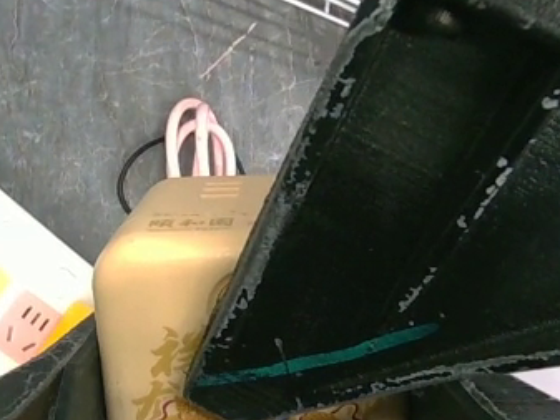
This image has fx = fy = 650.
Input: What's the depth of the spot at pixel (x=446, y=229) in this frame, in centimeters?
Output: 8.8 cm
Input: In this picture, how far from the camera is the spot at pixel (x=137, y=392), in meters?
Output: 0.094 m
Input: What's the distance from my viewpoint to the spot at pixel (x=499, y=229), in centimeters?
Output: 8.9 cm
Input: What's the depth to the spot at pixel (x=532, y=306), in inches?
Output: 3.7 in
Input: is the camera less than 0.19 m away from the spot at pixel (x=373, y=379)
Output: yes
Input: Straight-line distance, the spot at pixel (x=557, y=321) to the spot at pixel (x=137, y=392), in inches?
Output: 2.4 in
